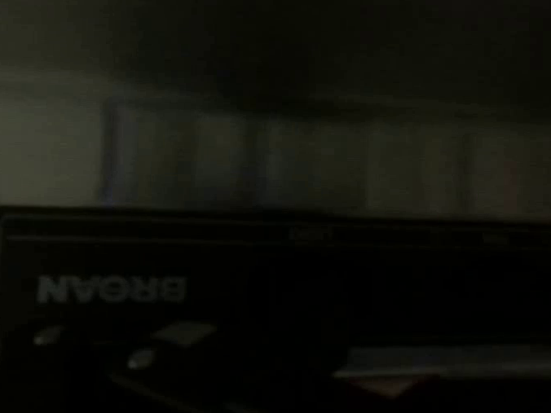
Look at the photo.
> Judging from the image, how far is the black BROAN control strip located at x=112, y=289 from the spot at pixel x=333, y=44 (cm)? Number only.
6.9
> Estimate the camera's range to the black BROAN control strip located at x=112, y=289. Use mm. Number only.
131
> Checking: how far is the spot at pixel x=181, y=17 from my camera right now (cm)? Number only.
11.5
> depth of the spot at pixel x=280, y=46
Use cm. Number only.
12.2
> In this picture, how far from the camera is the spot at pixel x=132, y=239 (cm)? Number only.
13.2
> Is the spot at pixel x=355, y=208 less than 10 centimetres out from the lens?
No
